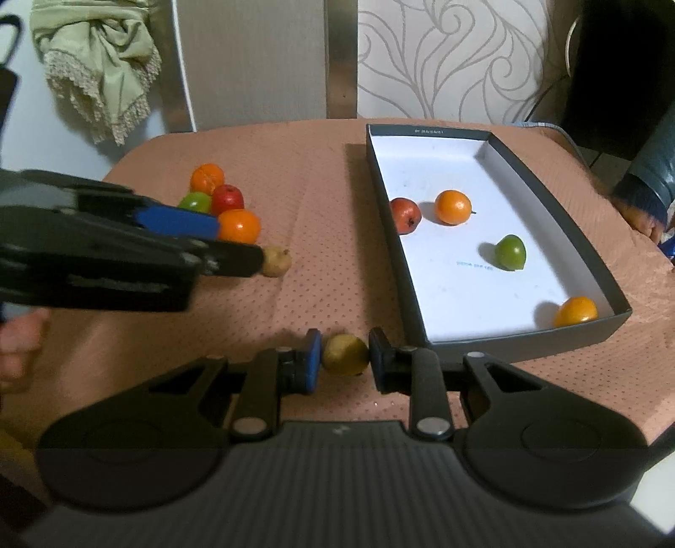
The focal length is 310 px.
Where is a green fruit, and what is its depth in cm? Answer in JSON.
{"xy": [509, 252], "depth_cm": 22.9}
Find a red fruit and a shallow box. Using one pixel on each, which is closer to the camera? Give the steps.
Red fruit: at (406, 213), depth: about 25.3 cm
Shallow box: at (460, 305), depth: about 21.7 cm
Compare the depths: 21.7 < 25.3
Closer to the camera: shallow box
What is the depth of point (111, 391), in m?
0.16
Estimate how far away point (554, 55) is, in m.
0.47
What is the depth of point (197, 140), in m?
0.46
